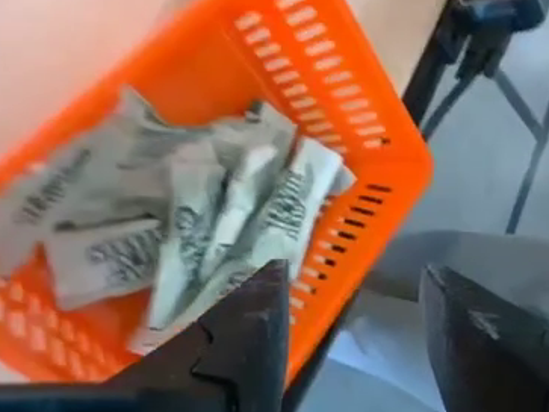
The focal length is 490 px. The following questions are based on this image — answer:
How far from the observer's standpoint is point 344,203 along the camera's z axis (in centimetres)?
21.8

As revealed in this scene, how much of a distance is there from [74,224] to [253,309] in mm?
115

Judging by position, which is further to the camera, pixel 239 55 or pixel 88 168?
pixel 239 55

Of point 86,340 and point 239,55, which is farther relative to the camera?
point 239,55

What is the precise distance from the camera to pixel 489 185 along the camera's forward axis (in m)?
1.74

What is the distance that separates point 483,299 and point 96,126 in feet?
0.45

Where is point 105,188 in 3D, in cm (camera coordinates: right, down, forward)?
(-5.9, -0.6, 17.9)

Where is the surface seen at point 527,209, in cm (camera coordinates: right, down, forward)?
(102.6, 1.6, 190.5)

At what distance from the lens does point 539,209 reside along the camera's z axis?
77.16 inches

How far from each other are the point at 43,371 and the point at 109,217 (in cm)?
6.3

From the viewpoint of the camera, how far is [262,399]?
76mm

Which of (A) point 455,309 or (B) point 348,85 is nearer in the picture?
(A) point 455,309

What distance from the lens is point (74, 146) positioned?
0.17m

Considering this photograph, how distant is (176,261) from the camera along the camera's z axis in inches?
7.00

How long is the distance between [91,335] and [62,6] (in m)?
0.12

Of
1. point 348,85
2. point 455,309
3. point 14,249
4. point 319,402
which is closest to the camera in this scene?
point 455,309

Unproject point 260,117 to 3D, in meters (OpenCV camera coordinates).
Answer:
(-0.005, -0.038, 0.209)

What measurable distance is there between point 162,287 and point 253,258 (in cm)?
3.6

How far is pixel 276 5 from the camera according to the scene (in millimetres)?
183

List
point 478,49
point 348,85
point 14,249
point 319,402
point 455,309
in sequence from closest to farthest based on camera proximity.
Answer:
point 455,309 → point 14,249 → point 348,85 → point 478,49 → point 319,402

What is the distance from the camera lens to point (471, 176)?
65.79 inches

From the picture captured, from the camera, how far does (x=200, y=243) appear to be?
183 millimetres

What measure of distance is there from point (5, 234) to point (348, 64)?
133 millimetres
